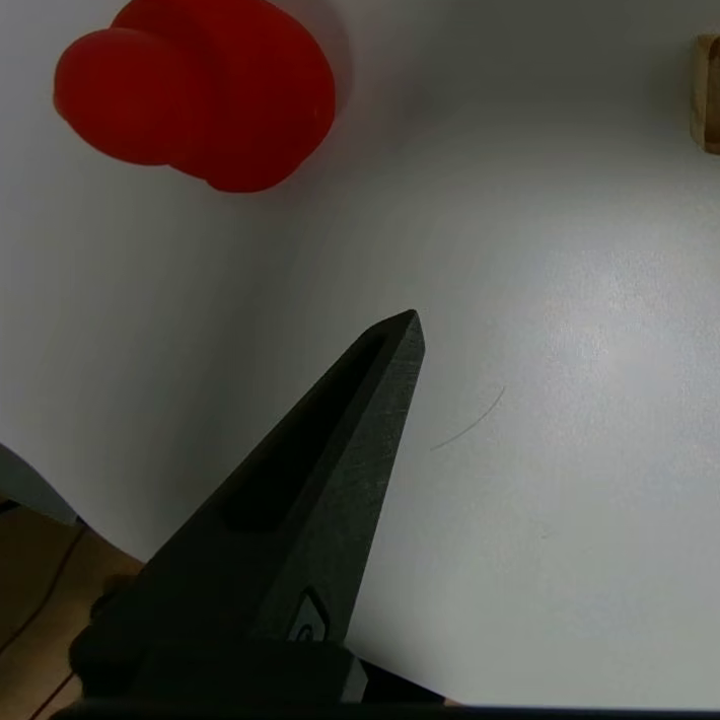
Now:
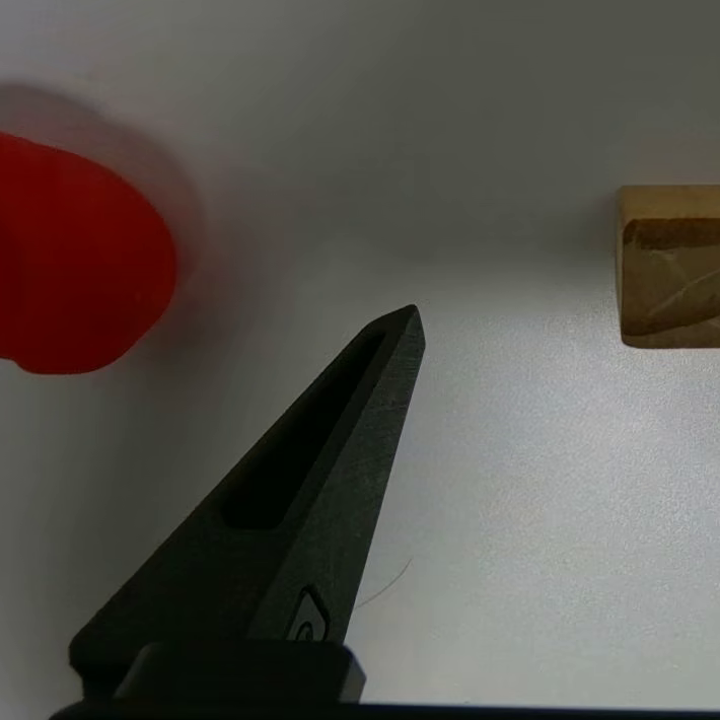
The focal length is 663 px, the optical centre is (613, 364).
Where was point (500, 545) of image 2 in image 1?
[581, 375]
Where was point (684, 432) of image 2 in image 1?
out of view
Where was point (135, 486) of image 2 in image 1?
[277, 312]
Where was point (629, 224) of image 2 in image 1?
[714, 42]
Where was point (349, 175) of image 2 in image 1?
[472, 24]
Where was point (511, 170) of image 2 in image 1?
[606, 20]
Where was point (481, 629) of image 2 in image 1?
[561, 459]
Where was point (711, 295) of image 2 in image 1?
out of view
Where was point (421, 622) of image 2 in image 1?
[509, 450]
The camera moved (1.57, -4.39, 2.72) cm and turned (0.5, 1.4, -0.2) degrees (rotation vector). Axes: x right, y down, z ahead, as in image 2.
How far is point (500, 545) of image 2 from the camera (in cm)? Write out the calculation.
In image 1: (581, 375)
Lens distortion: small
With the camera's turn undone = (581, 375) rotated by (-0.5, -1.4, 0.2) degrees = (565, 381)
Shift in y = 381 - 545 = -164 px
Pixels from centre = 381 - 364 = 17 px
Depth = (focal length * move down - pixels from centre * move ahead) / shift = (663 * (-4.39) - 17 * 2.72) / (-164) = (-2910.57 - 46.24) / (-164) = -2956.81 / (-164) = 18.0 cm
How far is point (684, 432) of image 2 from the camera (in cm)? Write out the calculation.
In image 1: out of view, so can't triangulate
Depth by eye ~ 16.9 cm
